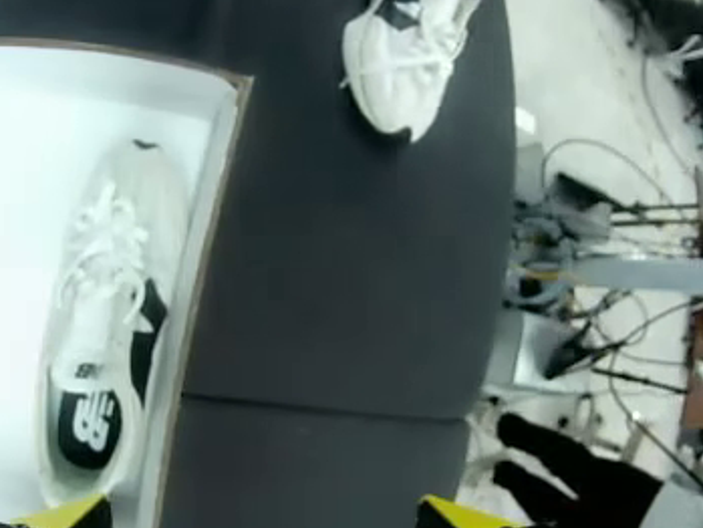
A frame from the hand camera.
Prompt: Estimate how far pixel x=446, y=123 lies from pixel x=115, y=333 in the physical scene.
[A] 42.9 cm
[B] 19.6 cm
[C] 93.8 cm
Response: A

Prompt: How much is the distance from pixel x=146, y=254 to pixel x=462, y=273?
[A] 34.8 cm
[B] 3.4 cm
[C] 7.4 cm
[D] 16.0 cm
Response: A

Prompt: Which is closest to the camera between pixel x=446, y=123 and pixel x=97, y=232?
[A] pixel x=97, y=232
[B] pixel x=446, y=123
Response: A

